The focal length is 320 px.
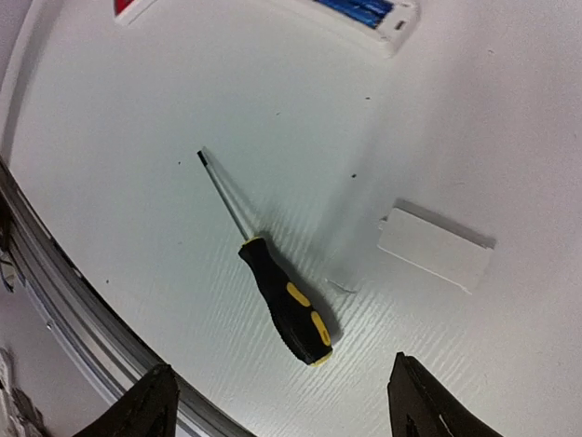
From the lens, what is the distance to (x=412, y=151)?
163 millimetres

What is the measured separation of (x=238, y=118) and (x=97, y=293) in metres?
0.23

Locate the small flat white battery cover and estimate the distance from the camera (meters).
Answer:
(436, 248), 0.160 meters

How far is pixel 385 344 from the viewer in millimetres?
175

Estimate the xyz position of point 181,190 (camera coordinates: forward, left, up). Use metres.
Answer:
(0.225, 0.081, 0.021)

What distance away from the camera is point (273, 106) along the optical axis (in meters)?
0.19

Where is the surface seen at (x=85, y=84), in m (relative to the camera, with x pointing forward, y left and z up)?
(0.277, 0.222, 0.146)

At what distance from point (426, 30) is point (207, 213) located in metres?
0.18

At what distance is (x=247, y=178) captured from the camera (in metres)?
0.20

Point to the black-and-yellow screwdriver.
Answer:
(285, 307)

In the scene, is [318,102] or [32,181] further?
[32,181]

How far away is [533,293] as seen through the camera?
5.50 inches

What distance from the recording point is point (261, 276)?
185 mm

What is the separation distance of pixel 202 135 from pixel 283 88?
0.07 meters

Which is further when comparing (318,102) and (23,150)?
(23,150)

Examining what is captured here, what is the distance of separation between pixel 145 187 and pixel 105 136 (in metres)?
0.08

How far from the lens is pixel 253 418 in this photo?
21.5 cm

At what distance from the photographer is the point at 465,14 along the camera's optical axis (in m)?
0.14

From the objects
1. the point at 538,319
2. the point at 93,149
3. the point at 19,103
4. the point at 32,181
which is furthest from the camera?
the point at 19,103
